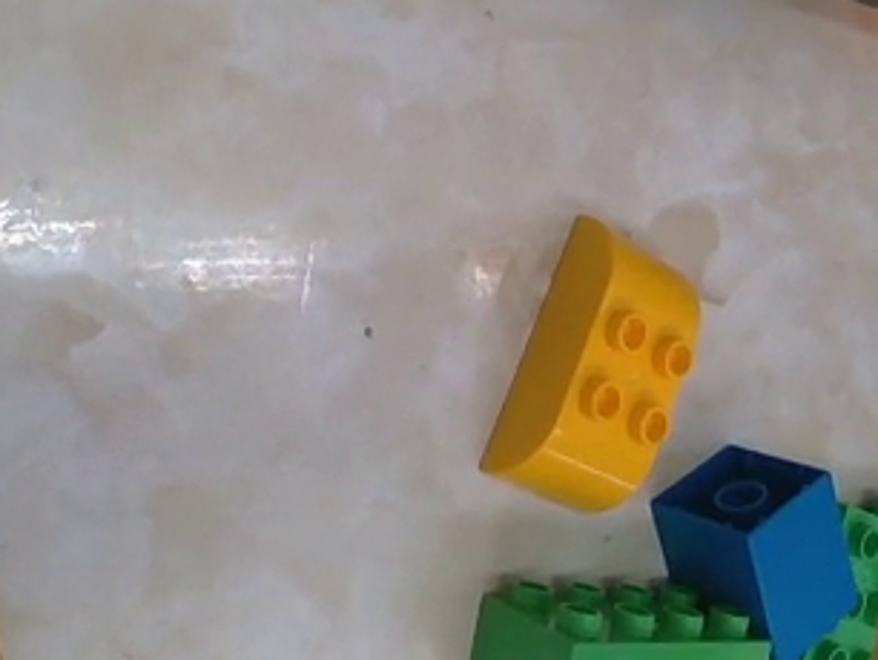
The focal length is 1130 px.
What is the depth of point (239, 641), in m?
0.222
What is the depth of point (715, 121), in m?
0.290
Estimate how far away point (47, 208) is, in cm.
19.8
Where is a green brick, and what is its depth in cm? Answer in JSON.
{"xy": [632, 655], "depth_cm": 23.8}
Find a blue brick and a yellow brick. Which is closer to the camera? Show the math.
Blue brick: pixel (747, 526), depth ≈ 27.0 cm
Yellow brick: pixel (589, 411), depth ≈ 24.1 cm
Comparison: 24.1 < 27.0
Answer: yellow brick
